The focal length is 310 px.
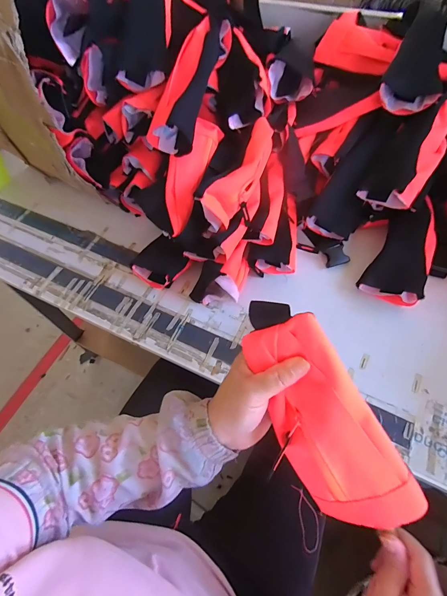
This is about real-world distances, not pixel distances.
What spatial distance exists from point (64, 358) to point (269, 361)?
1.27 m

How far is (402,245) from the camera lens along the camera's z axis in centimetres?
56.2

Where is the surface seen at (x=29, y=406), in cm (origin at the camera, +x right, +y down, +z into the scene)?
(-76.2, 42.7, 122.1)

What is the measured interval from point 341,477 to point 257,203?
448 millimetres

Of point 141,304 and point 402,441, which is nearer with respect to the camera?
point 402,441

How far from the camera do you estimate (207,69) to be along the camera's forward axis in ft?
1.71

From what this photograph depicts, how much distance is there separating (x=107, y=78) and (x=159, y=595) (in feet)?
2.40

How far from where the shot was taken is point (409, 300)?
1.761 ft

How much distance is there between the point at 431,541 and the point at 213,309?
0.96 m

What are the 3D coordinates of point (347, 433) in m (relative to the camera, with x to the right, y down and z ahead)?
(0.108, 0.119, 0.271)

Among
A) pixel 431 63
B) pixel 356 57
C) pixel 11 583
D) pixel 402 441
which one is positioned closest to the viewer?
pixel 11 583

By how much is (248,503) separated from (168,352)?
0.28 m

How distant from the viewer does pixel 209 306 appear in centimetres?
58.3

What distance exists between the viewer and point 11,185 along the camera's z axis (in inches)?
29.36

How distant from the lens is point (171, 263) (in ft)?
1.93

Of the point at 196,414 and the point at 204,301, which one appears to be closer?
the point at 196,414

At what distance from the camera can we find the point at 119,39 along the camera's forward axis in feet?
1.81

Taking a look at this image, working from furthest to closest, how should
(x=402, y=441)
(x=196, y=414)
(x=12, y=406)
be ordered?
(x=12, y=406), (x=402, y=441), (x=196, y=414)

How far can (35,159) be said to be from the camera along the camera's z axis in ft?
2.12

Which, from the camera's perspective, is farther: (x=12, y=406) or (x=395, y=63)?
(x=12, y=406)

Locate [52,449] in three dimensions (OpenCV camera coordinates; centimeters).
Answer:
(-16.9, 14.9, 30.7)

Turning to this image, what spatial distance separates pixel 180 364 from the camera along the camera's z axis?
53.1 centimetres

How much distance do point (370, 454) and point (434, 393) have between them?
0.927ft
